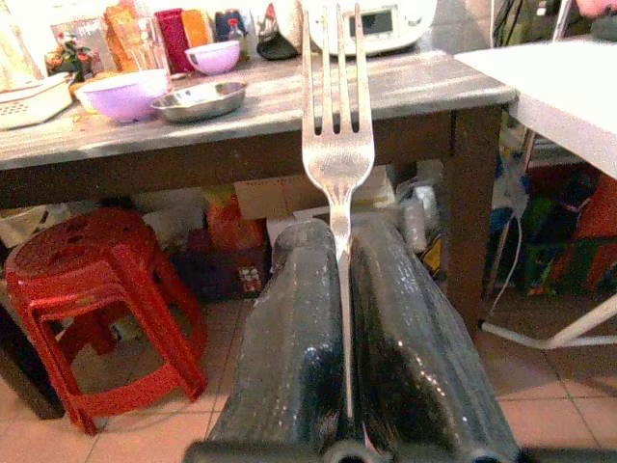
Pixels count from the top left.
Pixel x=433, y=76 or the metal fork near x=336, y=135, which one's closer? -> the metal fork near x=336, y=135
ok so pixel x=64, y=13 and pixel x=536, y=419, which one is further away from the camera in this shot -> pixel x=64, y=13
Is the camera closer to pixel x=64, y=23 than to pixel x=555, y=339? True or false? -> false
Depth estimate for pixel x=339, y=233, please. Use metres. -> 0.104 metres
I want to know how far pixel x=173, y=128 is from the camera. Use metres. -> 0.571 metres
